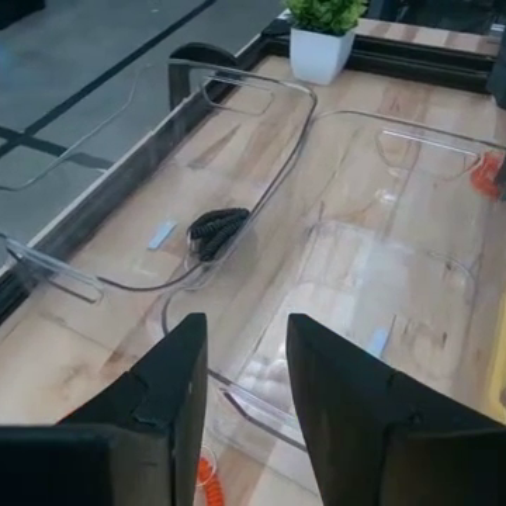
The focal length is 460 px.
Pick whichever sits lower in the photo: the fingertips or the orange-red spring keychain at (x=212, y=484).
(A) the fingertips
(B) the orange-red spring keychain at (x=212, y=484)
B
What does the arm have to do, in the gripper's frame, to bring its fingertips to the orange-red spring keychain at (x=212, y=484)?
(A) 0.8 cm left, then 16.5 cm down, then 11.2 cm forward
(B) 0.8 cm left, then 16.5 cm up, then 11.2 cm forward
A
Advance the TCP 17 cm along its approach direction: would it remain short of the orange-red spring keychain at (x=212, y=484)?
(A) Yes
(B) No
B
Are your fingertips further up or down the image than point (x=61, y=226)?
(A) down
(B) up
A
